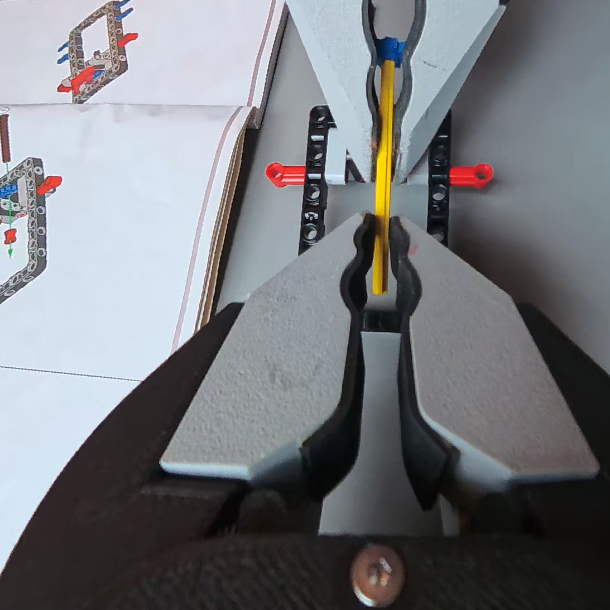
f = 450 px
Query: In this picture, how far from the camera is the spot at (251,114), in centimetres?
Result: 20.9 centimetres
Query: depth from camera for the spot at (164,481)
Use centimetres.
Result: 7.1 centimetres
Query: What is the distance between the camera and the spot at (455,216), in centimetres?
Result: 17.4 centimetres
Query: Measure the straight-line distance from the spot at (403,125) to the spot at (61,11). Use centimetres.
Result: 24.2 centimetres
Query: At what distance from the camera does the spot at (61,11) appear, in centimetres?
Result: 26.9 centimetres
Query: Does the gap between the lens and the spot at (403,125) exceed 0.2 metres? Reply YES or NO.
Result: NO
